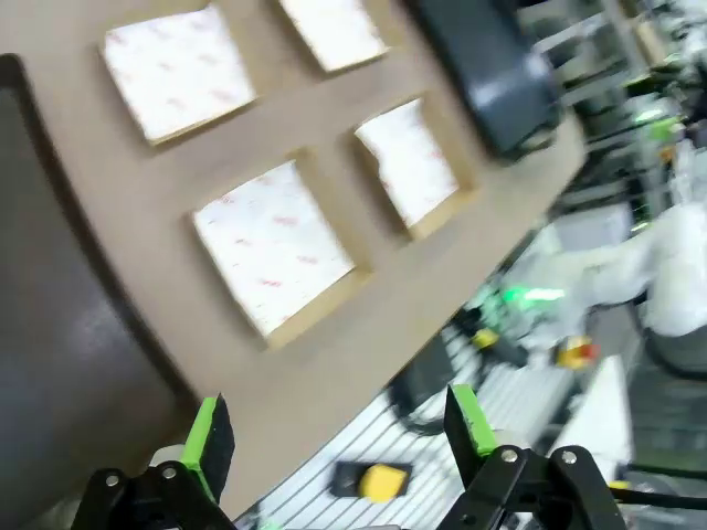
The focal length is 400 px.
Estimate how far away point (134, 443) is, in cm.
28.5
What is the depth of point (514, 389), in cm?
77.8
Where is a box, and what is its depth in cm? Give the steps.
Pixel: (291, 262)
Edge pixels: (249, 182), (325, 315)
Apparent span = sqrt((325 - 249)^2 + (315 - 182)^2) = 153 px
True span: about 14.9 cm
Depth = focal length * true span / apparent span = 400 * 14.9 / 153 = 39.0 cm
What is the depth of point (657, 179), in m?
1.679
